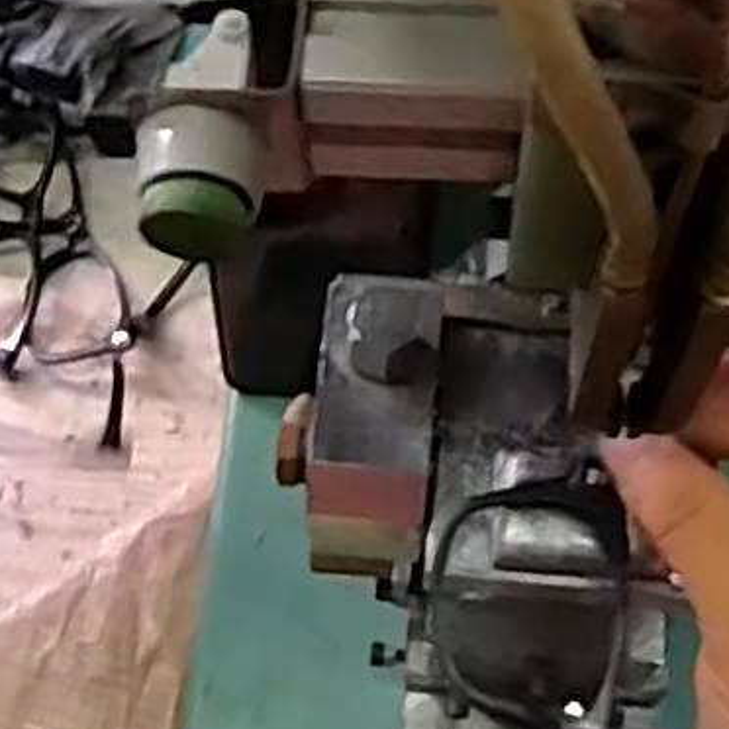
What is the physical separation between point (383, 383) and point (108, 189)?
317 mm

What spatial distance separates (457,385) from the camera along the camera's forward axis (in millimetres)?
336

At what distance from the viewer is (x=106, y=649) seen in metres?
0.481

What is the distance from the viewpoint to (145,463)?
1.778 ft

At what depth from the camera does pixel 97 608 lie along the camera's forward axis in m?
0.487

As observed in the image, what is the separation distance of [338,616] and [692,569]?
198 mm

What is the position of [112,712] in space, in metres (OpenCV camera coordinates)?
(-0.097, 0.134, 0.474)

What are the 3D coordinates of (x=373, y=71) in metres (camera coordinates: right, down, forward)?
(0.002, -0.051, 0.223)

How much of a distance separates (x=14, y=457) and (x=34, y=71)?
334mm

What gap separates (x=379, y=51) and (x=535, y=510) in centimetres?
13.5

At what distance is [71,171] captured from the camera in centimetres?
60.3

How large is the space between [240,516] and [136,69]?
262mm

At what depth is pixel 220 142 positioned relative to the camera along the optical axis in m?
0.222

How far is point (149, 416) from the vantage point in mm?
550

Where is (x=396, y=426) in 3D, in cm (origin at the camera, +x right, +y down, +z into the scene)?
(0.8, 1.6, 32.3)

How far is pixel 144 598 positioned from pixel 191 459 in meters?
0.073

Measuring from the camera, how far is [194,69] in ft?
0.773

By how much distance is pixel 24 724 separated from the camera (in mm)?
467
